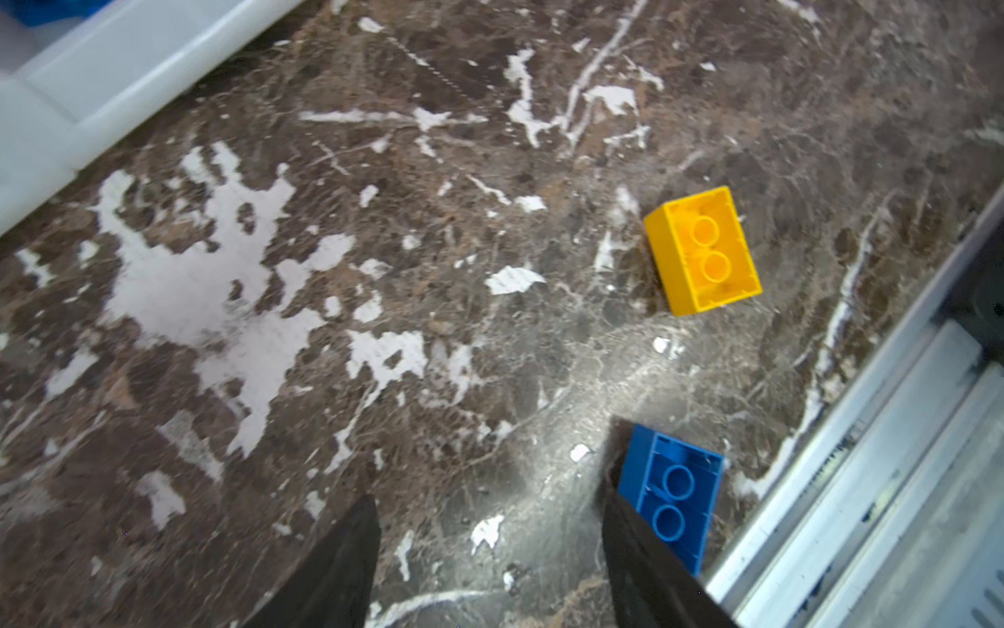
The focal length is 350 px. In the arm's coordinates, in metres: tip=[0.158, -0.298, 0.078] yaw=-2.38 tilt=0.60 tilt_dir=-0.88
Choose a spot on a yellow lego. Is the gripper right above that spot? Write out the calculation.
Yellow lego: pixel (695, 232)
Going straight down, the gripper lands at: (478, 450)
Error right in the picture: about 0.099 m
Error up in the picture: about 0.094 m
Picture right, in the arm's axes = (cos(yaw), sin(yaw)) = (cos(-2.38), sin(-2.38)) = (-0.724, -0.690)
Picture up, in the arm's axes = (-sin(yaw), cos(yaw)) = (0.690, -0.724)
Move = error right * picture right + error up * picture up = 0.099 * (-0.724, -0.690) + 0.094 * (0.690, -0.724) = (-0.007, -0.136) m
New position = tip + move = (0.158, -0.298) + (-0.007, -0.136) = (0.151, -0.434) m
Distance to move = sqrt((-0.007)^2 + (-0.136)^2) = 0.136 m
Lined up (within 0.02 m)? 0.136 >= 0.02, so no
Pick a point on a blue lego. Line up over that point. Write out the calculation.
Blue lego: pixel (671, 474)
Going straight down, the gripper lands at: (478, 450)
Error right in the picture: about 0.084 m
Error up in the picture: about -0.007 m
Picture right, in the arm's axes = (cos(yaw), sin(yaw)) = (cos(-2.38), sin(-2.38)) = (-0.724, -0.690)
Picture up, in the arm's axes = (-sin(yaw), cos(yaw)) = (0.690, -0.724)
Move = error right * picture right + error up * picture up = 0.084 * (-0.724, -0.690) + (-0.007) * (0.690, -0.724) = (-0.066, -0.053) m
New position = tip + move = (0.158, -0.298) + (-0.066, -0.053) = (0.092, -0.351) m
Distance to move = sqrt((-0.066)^2 + (-0.053)^2) = 0.085 m
Lined up before the move (within 0.02 m)? 0.085 >= 0.02, so no
